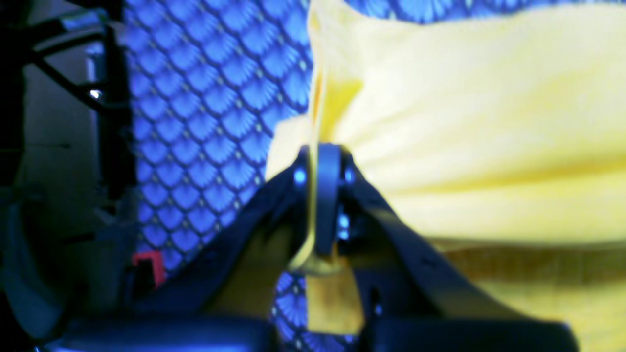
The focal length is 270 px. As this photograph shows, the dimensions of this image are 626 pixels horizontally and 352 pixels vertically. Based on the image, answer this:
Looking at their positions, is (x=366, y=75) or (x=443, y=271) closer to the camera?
(x=443, y=271)

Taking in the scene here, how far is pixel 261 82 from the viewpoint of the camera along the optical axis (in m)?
0.20

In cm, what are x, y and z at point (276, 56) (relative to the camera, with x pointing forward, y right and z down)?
(19.3, -3.0, -8.9)

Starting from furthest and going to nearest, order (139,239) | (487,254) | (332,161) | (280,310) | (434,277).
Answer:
(139,239)
(280,310)
(487,254)
(332,161)
(434,277)

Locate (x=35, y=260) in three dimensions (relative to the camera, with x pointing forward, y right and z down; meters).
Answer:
(0.934, -1.016, 0.293)

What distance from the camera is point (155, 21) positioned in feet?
0.80

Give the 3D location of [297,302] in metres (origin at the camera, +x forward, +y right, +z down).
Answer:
(0.191, -0.015, 0.089)

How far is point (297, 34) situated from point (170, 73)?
0.411ft

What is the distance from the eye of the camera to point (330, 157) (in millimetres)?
103

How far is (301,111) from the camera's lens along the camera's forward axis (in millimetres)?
188

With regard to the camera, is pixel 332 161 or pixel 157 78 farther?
pixel 157 78

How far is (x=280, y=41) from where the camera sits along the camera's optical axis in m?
0.19

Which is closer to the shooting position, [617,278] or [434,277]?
[434,277]

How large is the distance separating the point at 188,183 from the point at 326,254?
0.575 ft

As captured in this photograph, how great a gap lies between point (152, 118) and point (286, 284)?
0.19m

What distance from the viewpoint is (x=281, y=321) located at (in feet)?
0.64

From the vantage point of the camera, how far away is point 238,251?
0.216 feet

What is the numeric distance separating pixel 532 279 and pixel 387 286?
114 mm

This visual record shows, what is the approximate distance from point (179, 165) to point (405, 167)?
19.4 cm

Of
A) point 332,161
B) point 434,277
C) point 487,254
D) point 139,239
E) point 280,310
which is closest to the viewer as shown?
point 434,277

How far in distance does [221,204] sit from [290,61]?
12.4cm

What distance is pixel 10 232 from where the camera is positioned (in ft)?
3.13

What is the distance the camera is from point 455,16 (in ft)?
0.48
